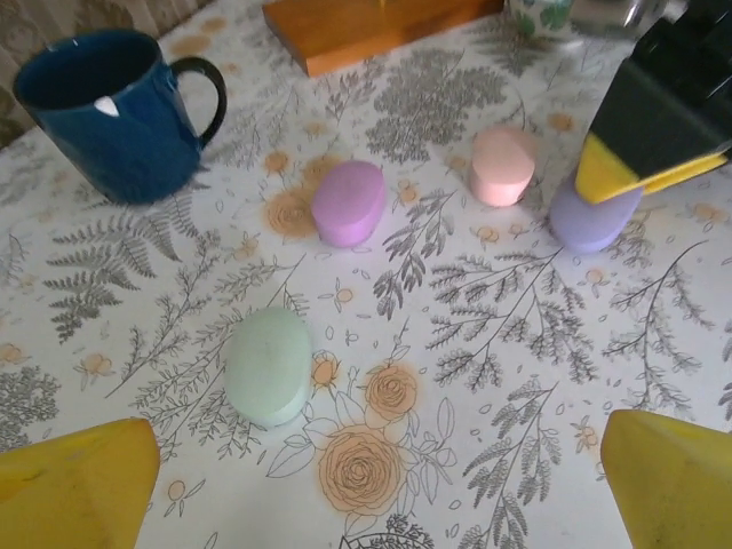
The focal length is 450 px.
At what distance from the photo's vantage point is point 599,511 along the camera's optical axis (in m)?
0.196

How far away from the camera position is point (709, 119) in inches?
7.52

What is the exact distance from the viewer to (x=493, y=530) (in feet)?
0.640

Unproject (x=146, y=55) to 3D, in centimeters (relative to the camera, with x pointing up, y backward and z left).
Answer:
(14.9, -29.9, 15.1)

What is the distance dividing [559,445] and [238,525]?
0.156m

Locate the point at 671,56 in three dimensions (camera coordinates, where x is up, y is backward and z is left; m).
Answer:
(0.099, -0.200, -0.137)

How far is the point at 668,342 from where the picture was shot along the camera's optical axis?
23.7 cm

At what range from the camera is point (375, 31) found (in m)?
0.406

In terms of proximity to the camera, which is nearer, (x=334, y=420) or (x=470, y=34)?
(x=334, y=420)

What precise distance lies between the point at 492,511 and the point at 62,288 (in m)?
0.287

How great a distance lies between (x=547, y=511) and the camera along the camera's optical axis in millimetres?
197

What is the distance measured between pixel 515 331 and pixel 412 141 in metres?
0.171

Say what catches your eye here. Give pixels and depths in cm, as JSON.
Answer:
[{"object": "lilac pebble", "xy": [594, 219], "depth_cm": 25.2}]

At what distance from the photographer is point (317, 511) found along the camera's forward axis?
0.670ft

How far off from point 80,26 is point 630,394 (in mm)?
526

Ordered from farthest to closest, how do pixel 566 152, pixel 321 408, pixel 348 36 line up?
pixel 348 36, pixel 566 152, pixel 321 408

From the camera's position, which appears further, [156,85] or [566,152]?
[566,152]

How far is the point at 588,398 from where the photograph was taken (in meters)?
0.224
